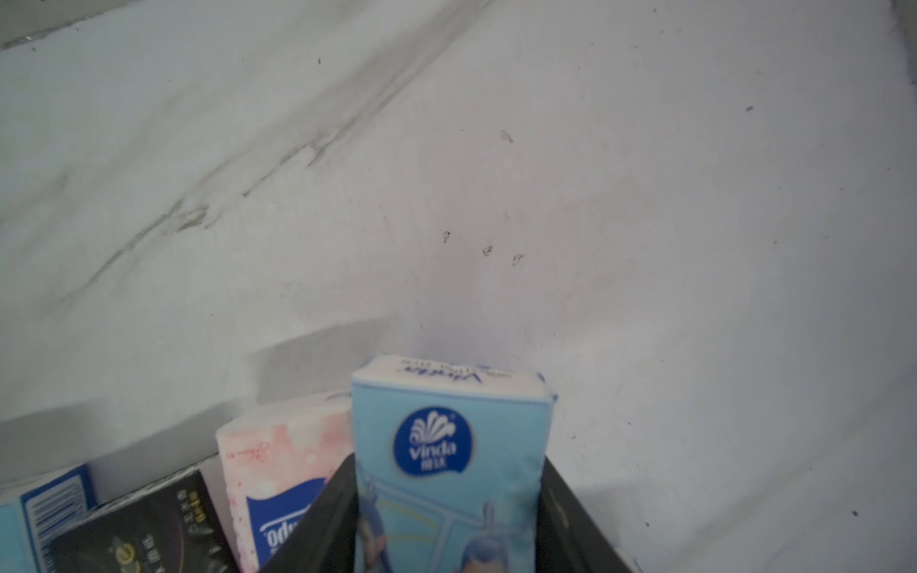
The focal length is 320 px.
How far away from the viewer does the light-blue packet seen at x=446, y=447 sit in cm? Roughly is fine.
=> 7 cm
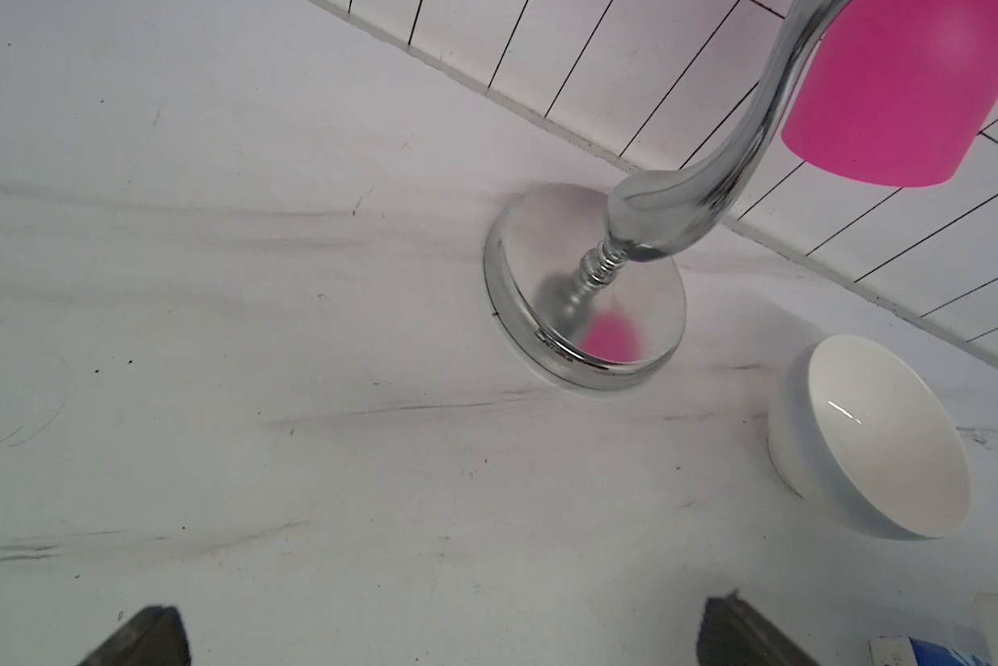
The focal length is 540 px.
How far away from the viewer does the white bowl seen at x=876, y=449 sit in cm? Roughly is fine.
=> 37 cm
